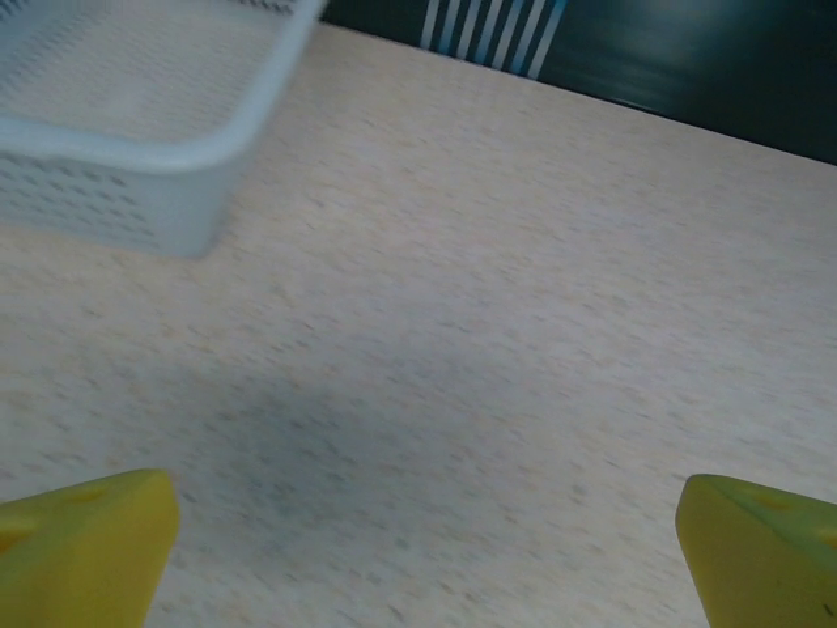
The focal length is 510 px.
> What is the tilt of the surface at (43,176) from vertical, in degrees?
20
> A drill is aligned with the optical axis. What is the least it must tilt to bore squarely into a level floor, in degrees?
38
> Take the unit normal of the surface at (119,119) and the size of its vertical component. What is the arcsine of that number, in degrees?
87
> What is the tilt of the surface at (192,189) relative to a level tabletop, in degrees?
63
